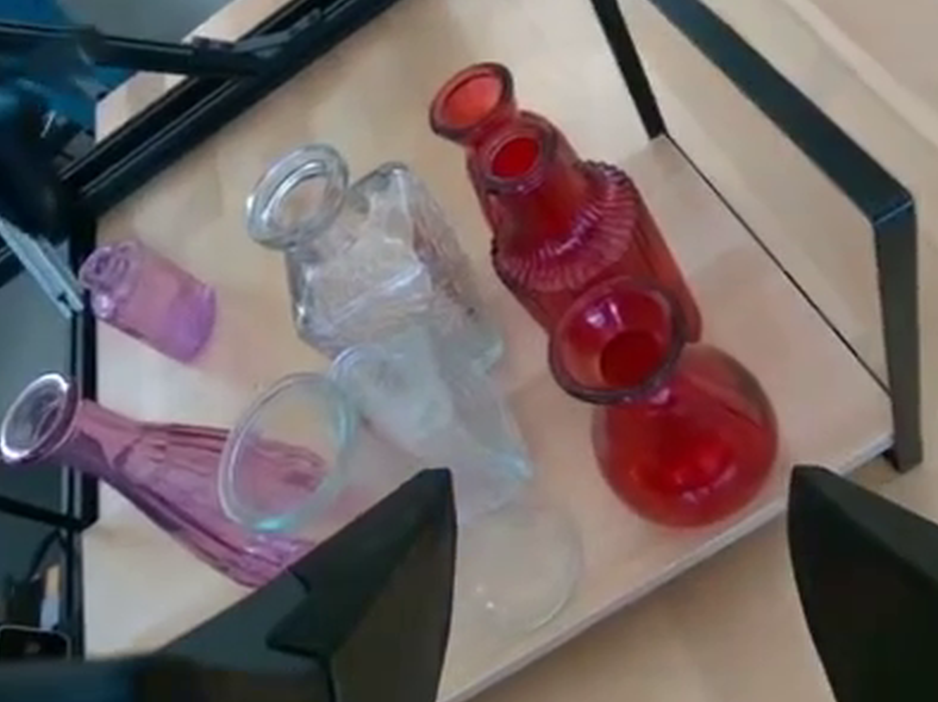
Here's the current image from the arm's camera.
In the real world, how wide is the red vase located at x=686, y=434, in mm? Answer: Around 61 mm, I'd say.
